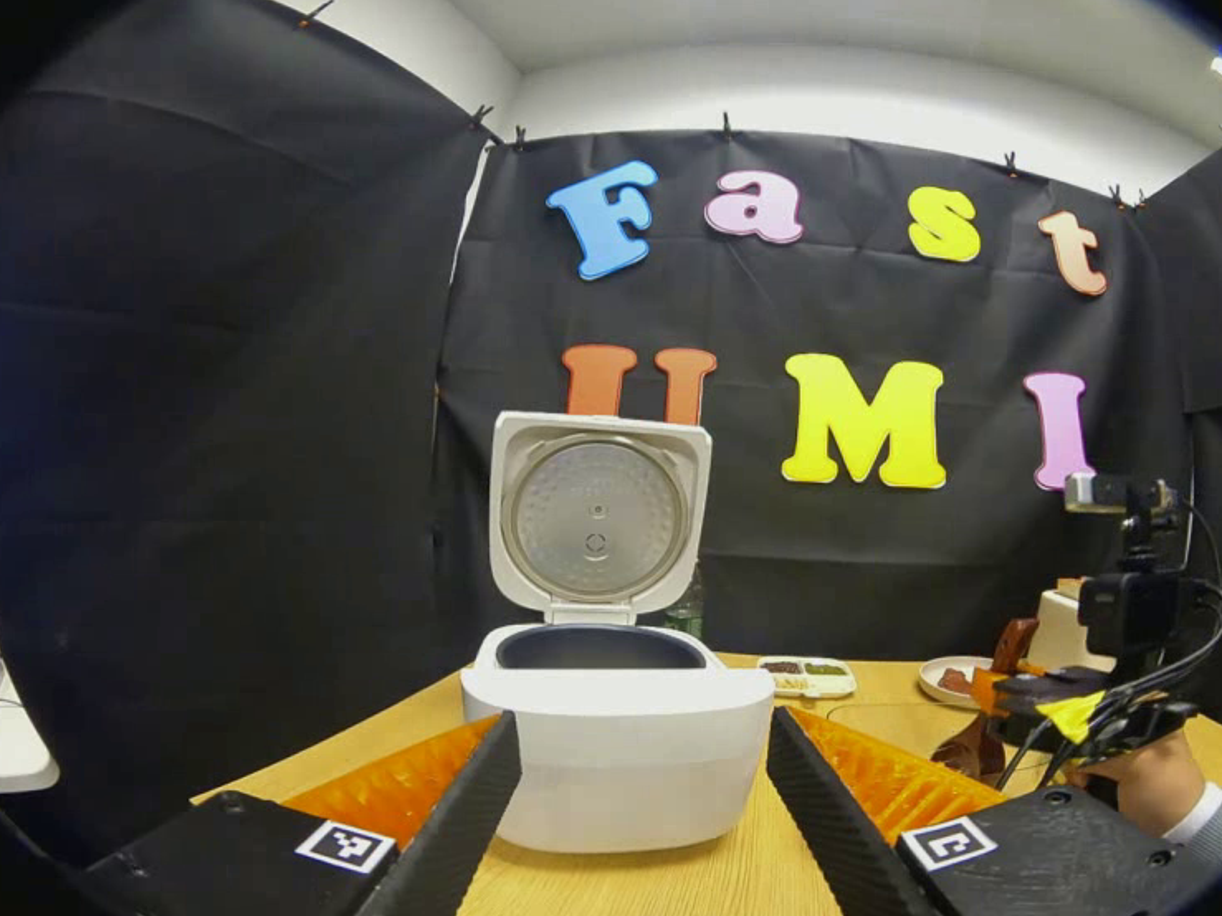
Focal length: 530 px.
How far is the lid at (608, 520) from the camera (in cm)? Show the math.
Actual size ≈ 22.0 cm
Opposite edges: (490, 514), (699, 526)
Size in the image = √((699 − 490)² + (526 − 514)²) = 209 px
Depth = focal length × actual size ÷ size in the image = 530 × 22.0 ÷ 209 = 55.8 cm
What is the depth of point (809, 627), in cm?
102.3
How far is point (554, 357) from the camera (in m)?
1.150
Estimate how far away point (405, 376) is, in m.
0.992
